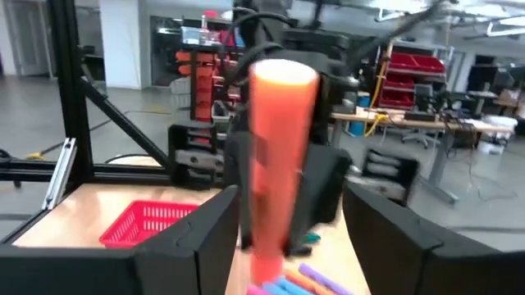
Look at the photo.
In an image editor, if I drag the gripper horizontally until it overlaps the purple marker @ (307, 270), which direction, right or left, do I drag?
right

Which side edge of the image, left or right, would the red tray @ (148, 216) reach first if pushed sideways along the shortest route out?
left

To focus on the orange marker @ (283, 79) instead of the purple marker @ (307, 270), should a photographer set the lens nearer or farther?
nearer

